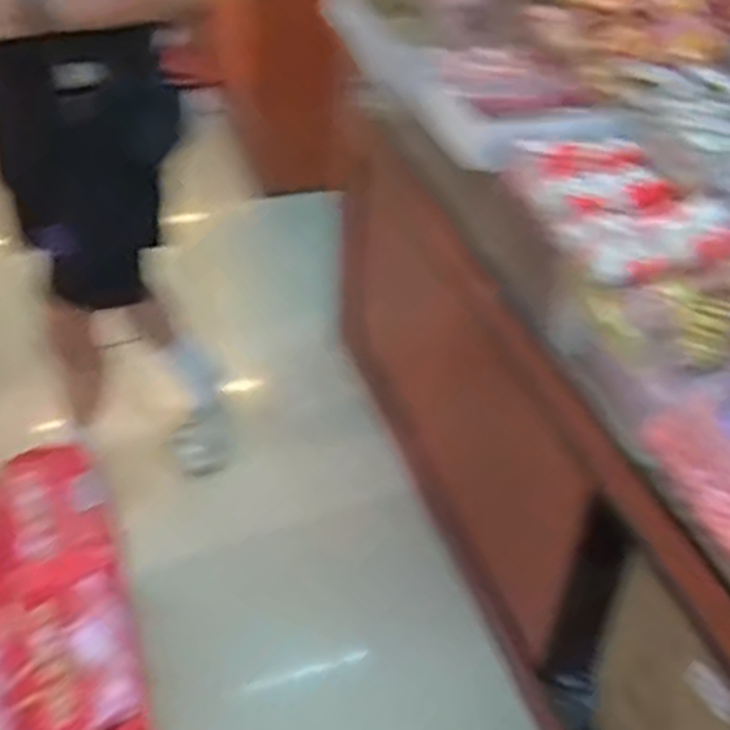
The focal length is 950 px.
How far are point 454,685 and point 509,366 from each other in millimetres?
922

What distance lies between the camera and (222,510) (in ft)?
6.468

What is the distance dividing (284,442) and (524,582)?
0.761 meters

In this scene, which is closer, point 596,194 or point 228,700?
point 596,194

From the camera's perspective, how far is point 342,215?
2.478 meters

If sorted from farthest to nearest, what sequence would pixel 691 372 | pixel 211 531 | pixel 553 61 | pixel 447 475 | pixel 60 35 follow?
1. pixel 211 531
2. pixel 447 475
3. pixel 553 61
4. pixel 60 35
5. pixel 691 372

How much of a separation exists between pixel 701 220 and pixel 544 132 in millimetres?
336

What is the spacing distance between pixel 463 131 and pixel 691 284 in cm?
46.7

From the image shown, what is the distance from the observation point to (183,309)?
6.647 ft

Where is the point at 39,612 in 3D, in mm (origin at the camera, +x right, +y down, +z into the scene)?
(-442, 337, 1342)

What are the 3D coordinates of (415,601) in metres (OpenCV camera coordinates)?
(0.109, 0.509, 2.055)

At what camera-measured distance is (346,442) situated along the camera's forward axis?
87.84 inches

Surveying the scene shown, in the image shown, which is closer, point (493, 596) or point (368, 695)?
point (493, 596)

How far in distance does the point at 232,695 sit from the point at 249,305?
0.823m

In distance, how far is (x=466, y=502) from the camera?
175.4 centimetres

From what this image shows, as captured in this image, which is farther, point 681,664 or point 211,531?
point 211,531

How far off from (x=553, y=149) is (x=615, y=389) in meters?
0.389

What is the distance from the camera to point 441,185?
65.92 inches

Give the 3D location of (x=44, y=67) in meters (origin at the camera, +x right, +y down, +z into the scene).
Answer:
(-0.457, -0.427, 1.405)

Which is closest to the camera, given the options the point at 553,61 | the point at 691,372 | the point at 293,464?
the point at 691,372

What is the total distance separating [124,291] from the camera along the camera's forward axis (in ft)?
5.674

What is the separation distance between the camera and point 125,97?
1448mm

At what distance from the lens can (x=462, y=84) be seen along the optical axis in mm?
1575
